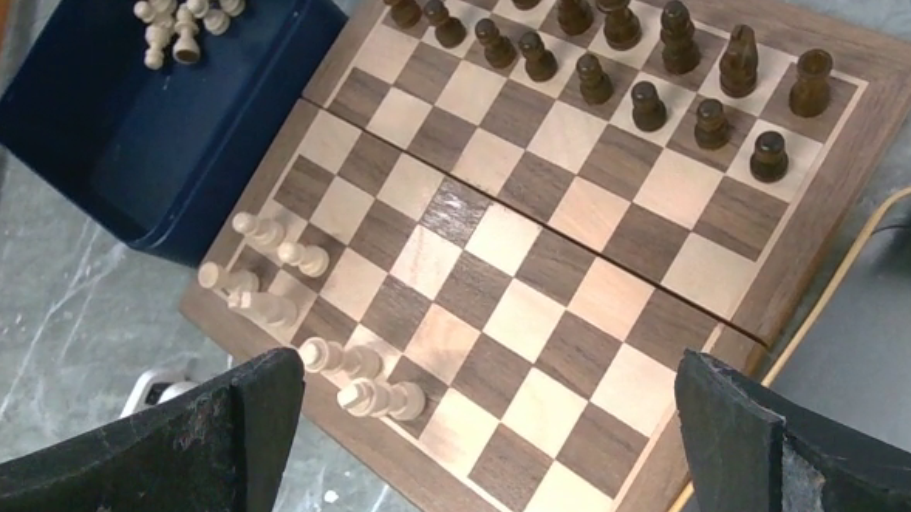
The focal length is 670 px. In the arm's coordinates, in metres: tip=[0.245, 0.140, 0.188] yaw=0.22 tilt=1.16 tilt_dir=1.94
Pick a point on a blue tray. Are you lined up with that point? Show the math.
Blue tray: pixel (143, 139)
Going straight down, the gripper lands at: (618, 415)
Offset right in the image ≈ -0.325 m
Offset up in the image ≈ 0.196 m
Image right, in the arm's axes = (cos(yaw), sin(yaw)) = (cos(0.22), sin(0.22)) = (0.976, 0.218)
Image up, in the arm's axes = (-sin(yaw), cos(yaw)) = (-0.218, 0.976)
Move = offset right · image right + offset up · image up = -0.325 · (0.976, 0.218) + 0.196 · (-0.218, 0.976) = (-0.360, 0.120) m
Goal = tip + move = (0.245, 0.140) + (-0.360, 0.120) = (-0.115, 0.260) m
Length of the move = √((-0.360)² + 0.120²) = 0.379 m
Lined up (within 0.02 m)? 0.379 ≥ 0.02, so no
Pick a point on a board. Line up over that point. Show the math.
Board: pixel (435, 155)
Going straight down, the gripper lands at: (618, 415)
Offset right in the image ≈ -0.090 m
Offset up in the image ≈ 0.135 m
Image right, in the arm's axes = (cos(yaw), sin(yaw)) = (cos(0.22), sin(0.22)) = (0.976, 0.218)
Image up, in the arm's axes = (-sin(yaw), cos(yaw)) = (-0.218, 0.976)
Move = offset right · image right + offset up · image up = -0.090 · (0.976, 0.218) + 0.135 · (-0.218, 0.976) = (-0.117, 0.112) m
Goal = tip + move = (0.245, 0.140) + (-0.117, 0.112) = (0.128, 0.252) m
Length of the move = √((-0.117)² + 0.112²) = 0.162 m
Lined up before the move (within 0.02 m)? 0.162 ≥ 0.02, so no
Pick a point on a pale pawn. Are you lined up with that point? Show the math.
Pale pawn: pixel (307, 257)
Going straight down, the gripper lands at: (618, 415)
Offset right in the image ≈ -0.155 m
Offset up in the image ≈ 0.083 m
Image right, in the arm's axes = (cos(yaw), sin(yaw)) = (cos(0.22), sin(0.22)) = (0.976, 0.218)
Image up, in the arm's axes = (-sin(yaw), cos(yaw)) = (-0.218, 0.976)
Move = offset right · image right + offset up · image up = -0.155 · (0.976, 0.218) + 0.083 · (-0.218, 0.976) = (-0.169, 0.047) m
Goal = tip + move = (0.245, 0.140) + (-0.169, 0.047) = (0.076, 0.187) m
Length of the move = √((-0.169)² + 0.047²) = 0.175 m
Lined up (within 0.02 m)? 0.175 ≥ 0.02, so no
